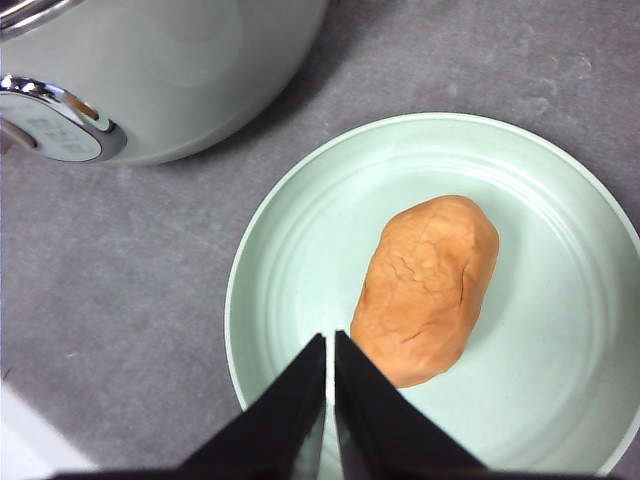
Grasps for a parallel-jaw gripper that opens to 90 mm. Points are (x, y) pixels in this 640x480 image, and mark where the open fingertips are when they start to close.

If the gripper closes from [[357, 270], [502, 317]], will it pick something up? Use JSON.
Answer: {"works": true}

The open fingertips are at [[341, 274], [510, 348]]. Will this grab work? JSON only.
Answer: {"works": true}

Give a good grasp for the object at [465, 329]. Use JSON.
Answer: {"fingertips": [[357, 266], [504, 317]]}

